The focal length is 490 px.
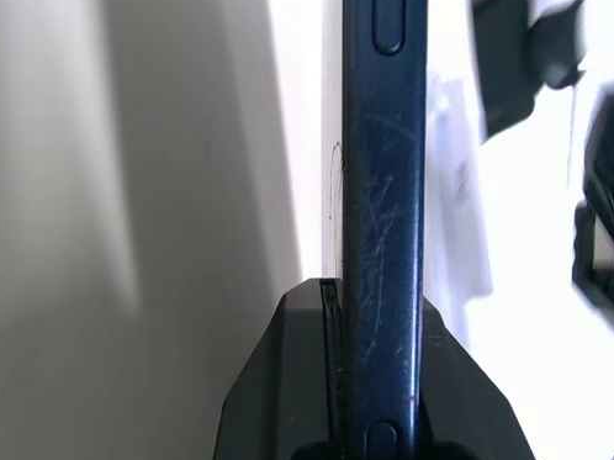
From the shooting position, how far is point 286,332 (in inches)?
2.83

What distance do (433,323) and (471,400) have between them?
14 millimetres

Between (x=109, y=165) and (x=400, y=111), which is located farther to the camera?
(x=109, y=165)

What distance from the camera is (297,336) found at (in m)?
0.071

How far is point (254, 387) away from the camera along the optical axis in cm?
6.6

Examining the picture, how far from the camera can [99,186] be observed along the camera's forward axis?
9.3cm

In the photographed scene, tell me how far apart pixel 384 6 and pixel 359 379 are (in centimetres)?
4.5

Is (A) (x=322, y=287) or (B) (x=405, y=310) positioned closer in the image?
(B) (x=405, y=310)

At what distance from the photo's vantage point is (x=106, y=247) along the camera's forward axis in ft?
0.303

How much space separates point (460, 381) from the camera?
0.067 metres

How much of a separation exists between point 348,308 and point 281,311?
2.1 cm

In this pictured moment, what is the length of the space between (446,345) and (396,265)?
21mm

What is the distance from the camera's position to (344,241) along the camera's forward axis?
6.0cm

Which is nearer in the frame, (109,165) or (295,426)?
(295,426)

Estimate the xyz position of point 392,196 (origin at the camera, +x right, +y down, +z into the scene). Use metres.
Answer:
(0.010, -0.004, 0.059)

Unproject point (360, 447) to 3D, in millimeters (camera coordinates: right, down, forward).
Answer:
(7, 26, 58)

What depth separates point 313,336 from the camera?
7.1 cm

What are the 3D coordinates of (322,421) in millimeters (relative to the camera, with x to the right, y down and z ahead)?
(2, 24, 60)

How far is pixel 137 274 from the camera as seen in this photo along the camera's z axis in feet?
0.315

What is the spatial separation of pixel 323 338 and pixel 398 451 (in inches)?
0.75
